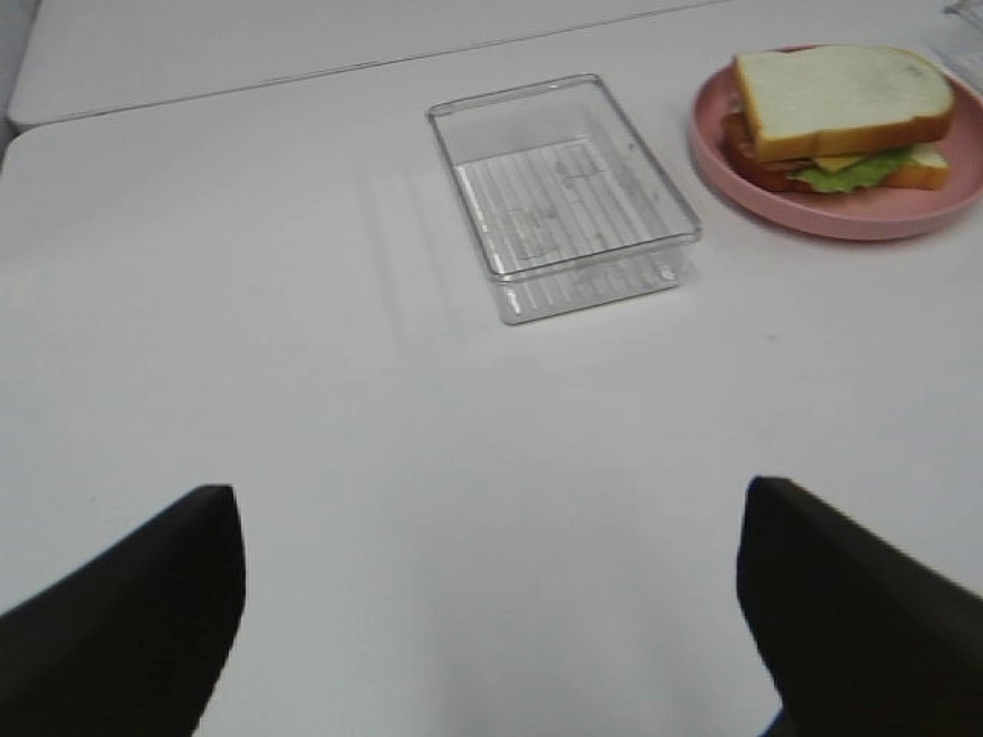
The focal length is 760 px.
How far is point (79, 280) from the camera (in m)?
0.526
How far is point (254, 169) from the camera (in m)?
0.598
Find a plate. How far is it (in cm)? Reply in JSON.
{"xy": [885, 214], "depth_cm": 51.4}
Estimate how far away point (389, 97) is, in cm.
65.4
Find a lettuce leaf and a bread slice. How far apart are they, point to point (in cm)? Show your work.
Lettuce leaf: pixel (862, 175), depth ≈ 51.2 cm
Bread slice: pixel (820, 100), depth ≈ 51.1 cm
Difference in the image plane ≈ 5.8 cm
Depth difference = 51.2 − 51.1 = 0.1 cm
Straight-line distance = √(difference in the image plane² + depth difference²) = √(5.8² + 0.1²) = 5.8 cm
